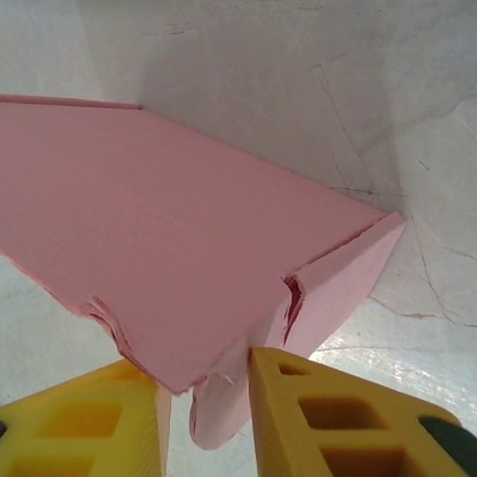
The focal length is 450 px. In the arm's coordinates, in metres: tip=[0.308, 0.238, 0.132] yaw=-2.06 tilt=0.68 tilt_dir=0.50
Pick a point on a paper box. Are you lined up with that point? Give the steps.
Paper box: at (128, 226)
Going straight down, the gripper lands at: (208, 373)
Gap right in the picture ≈ -0.029 m
Gap up in the picture ≈ 0.027 m
Picture right, in the arm's axes = (cos(yaw), sin(yaw)) = (cos(-2.06), sin(-2.06)) = (-0.470, -0.883)
Picture up, in the arm's axes = (-sin(yaw), cos(yaw)) = (0.883, -0.470)
Move = gap right × picture right + gap up × picture up = -0.029 × (-0.470, -0.883) + 0.027 × (0.883, -0.470) = (0.037, 0.013) m
Goal = tip + move = (0.308, 0.238) + (0.037, 0.013) = (0.345, 0.251) m
Distance to move = √(0.037² + 0.013²) = 0.039 m
Lined up (within 0.02 m)? 0.039 ≥ 0.02, so no
